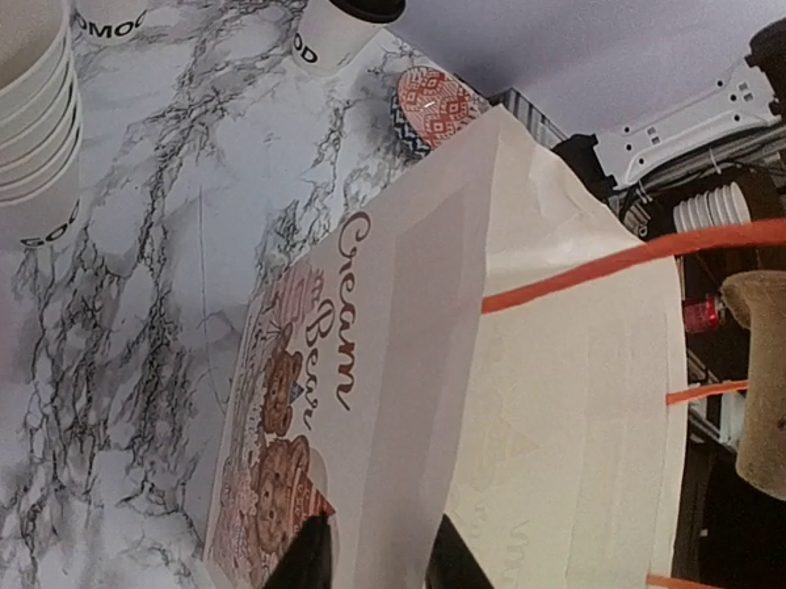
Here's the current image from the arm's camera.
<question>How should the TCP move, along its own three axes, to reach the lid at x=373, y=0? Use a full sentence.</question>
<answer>Using the gripper's own axes, the move from the fingertips to the lid at x=373, y=0 is 0.3 centimetres to the left, 19.3 centimetres up and 34.5 centimetres forward.</answer>
